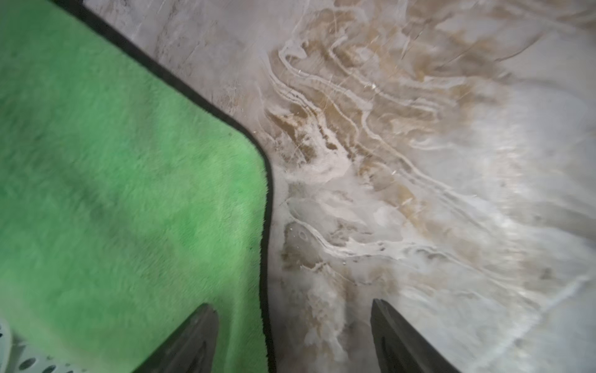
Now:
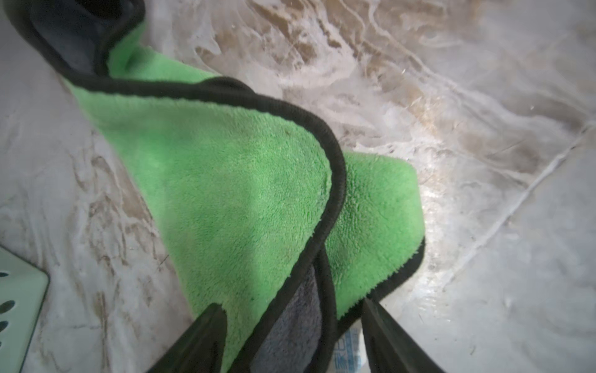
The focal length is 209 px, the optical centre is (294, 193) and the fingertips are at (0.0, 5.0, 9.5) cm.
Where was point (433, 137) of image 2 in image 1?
[425, 239]
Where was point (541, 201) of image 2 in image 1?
[559, 328]
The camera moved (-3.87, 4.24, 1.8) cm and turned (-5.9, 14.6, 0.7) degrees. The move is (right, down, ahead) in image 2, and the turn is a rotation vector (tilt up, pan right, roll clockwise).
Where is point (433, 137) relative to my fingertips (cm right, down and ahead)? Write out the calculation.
Match in image 1: (425, 239)
Lens distortion: small
With the camera's turn undone = (425, 239) rotated by (5.9, -14.6, -0.7) degrees = (359, 212)
Disparity in y = 212 − 137 = 75 px
Pixels from centre = 212 − 193 = 19 px
Depth = (focal length × move down − pixels from centre × move ahead) ÷ disparity = (209 × 4.24 − 19 × 1.8) ÷ 75 = (886.16 − 34.2) ÷ 75 = 851.96 ÷ 75 = 11.4 cm
Right of the camera ≈ 7.6 cm
Down from the camera ≈ -2.9 cm
From the fingertips = (right, down, depth) − fingertips = (7.6, -2.9, 11.4) − (0.0, 5.0, 9.5) = (7.6, -7.9, 1.9) cm
Between the fingers? no
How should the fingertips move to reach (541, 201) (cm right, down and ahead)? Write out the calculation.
Match in image 1: (559, 328)
Lens distortion: small
With the camera's turn undone = (559, 328) rotated by (5.9, -14.6, -0.7) degrees = (445, 272)
Disparity in x = 445 − 541 = -96 px
Pixels from centre = 445 − 294 = 151 px
Depth = (focal length × move right − pixels from centre × move ahead) ÷ disparity = (209 × (-3.87) − 151 × 1.8) ÷ (-96) = (-808.83 − 271.8) ÷ (-96) = -1080.63 ÷ (-96) = 11.3 cm
Right of the camera = (x − centre x) × depth ÷ focal length = (541 − 294) × 11.3 ÷ 209 = 13.4 cm
Down from the camera = (y − centre y) × depth ÷ focal length = (201 − 193) × 11.3 ÷ 209 = 0.4 cm
From the fingertips = (right, down, depth) − fingertips = (13.4, 0.4, 11.3) − (0.0, 5.0, 9.5) = (13.4, -4.6, 1.8) cm
Between the fingers? no
